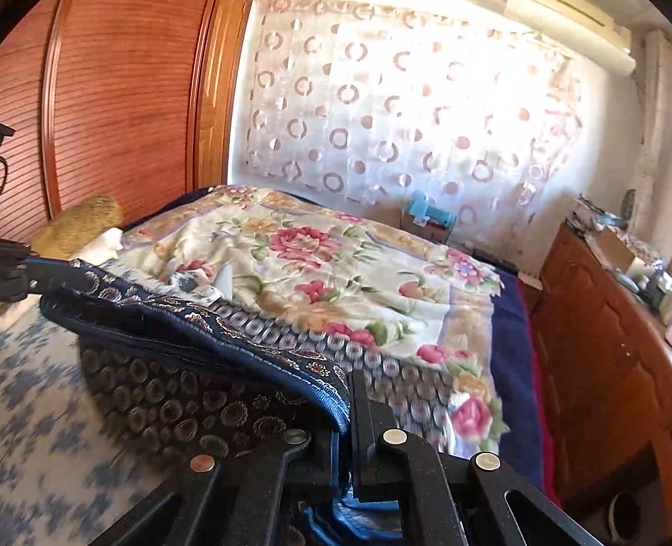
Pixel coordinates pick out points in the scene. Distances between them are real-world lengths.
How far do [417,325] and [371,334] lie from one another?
5.96 inches

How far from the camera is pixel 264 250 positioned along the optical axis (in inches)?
38.83

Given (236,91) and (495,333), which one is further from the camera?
(236,91)

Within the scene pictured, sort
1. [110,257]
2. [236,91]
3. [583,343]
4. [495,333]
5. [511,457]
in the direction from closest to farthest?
[110,257] < [511,457] < [495,333] < [583,343] < [236,91]

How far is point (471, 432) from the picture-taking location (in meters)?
0.514

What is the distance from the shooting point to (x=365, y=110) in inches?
65.66

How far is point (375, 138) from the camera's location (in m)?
1.735

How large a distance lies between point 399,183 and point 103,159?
1.602 metres

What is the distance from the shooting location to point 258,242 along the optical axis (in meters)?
1.033

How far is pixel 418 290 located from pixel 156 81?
1.228m

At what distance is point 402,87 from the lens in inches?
60.27

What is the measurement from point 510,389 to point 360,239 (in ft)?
2.498

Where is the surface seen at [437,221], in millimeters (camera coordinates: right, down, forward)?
(597, -313, 1696)

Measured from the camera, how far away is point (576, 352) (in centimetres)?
102.5

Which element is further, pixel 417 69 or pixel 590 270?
pixel 417 69

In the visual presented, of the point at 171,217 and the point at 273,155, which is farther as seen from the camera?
the point at 273,155

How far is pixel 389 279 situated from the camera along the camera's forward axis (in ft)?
3.186

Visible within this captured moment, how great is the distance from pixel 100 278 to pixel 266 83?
2113 mm

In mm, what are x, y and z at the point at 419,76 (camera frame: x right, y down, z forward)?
(476, -1183, 1465)

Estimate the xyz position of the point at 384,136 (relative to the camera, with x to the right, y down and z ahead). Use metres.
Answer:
(0.290, -0.848, 1.716)

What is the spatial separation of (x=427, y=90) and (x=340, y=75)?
0.541m

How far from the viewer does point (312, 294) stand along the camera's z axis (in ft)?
2.687

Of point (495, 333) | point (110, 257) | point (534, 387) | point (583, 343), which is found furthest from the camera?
point (583, 343)
